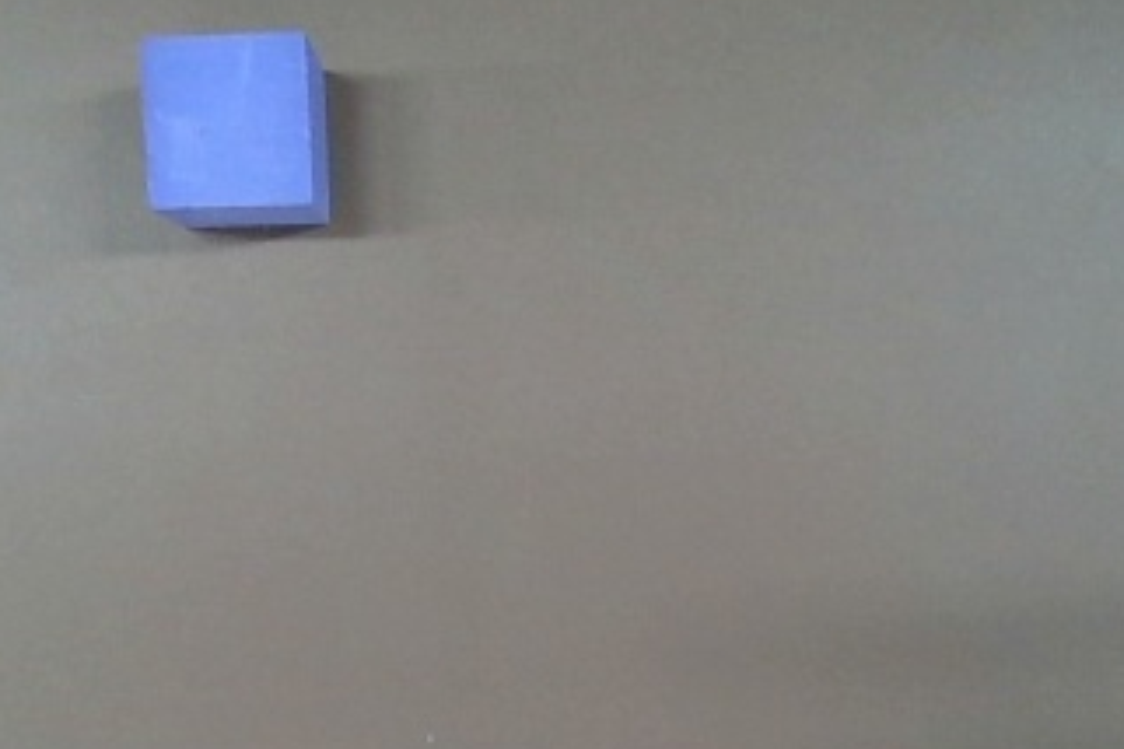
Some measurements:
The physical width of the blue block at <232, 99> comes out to 2.5 in.
